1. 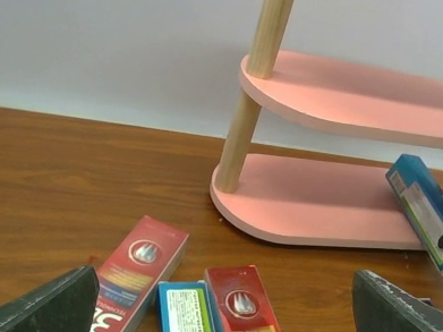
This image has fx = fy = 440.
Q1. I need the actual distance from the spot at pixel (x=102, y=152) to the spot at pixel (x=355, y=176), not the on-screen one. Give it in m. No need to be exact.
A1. 0.39 m.

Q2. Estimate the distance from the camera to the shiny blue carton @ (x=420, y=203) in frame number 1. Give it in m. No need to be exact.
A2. 0.61 m.

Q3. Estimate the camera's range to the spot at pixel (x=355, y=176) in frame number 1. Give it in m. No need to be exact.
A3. 0.70 m.

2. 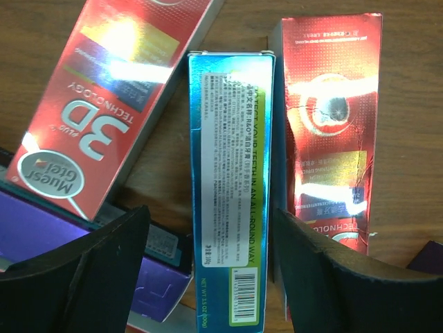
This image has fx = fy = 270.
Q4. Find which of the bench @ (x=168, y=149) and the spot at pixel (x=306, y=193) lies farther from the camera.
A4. The bench @ (x=168, y=149).

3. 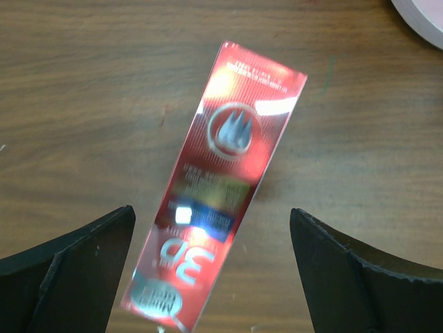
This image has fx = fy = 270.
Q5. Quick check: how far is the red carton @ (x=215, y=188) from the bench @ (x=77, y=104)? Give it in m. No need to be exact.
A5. 0.13 m.

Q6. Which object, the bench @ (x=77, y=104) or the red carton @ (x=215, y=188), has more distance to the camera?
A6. The bench.

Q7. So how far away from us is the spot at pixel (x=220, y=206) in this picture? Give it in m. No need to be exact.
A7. 0.18 m.

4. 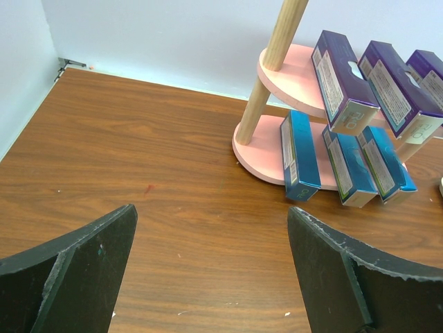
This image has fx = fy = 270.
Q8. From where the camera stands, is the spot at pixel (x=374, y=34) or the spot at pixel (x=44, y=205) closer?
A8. The spot at pixel (x=44, y=205).

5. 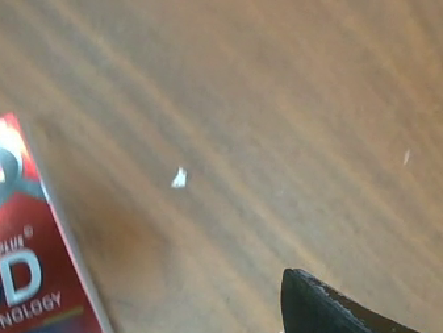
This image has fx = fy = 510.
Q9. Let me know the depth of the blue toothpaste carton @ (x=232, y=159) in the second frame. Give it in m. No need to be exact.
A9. 0.16 m.

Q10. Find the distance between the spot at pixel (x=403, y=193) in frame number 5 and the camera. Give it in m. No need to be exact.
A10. 0.25 m.

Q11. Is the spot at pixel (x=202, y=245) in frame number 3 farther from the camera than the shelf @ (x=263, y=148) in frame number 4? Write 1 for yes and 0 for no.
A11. 0

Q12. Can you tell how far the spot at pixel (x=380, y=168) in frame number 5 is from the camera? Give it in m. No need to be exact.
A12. 0.25 m.

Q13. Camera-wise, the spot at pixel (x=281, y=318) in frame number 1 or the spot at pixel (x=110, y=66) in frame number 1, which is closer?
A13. The spot at pixel (x=281, y=318) in frame number 1.

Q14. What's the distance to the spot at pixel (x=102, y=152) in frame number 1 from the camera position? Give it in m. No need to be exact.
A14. 0.65 m.

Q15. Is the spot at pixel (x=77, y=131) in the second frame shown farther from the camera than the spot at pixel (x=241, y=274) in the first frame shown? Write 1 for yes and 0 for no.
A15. 0

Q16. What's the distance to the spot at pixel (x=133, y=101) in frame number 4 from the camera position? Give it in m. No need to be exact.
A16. 0.58 m.

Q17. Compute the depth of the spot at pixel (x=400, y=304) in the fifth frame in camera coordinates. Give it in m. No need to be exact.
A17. 0.25 m.

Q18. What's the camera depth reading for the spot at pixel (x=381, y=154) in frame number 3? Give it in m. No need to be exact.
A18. 0.21 m.

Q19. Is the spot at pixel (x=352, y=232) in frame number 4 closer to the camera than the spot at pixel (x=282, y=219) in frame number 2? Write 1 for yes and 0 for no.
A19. 0

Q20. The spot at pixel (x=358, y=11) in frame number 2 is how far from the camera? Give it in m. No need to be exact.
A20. 0.18 m.

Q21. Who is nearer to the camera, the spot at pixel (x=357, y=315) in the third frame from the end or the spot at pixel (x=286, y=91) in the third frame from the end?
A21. The spot at pixel (x=357, y=315) in the third frame from the end.

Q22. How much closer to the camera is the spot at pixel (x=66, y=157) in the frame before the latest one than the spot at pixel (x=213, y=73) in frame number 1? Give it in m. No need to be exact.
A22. 0.27 m.

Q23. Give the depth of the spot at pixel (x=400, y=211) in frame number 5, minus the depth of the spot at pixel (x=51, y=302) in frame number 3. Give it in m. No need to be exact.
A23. 0.18 m.

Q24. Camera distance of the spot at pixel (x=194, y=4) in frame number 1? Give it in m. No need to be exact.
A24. 0.66 m.

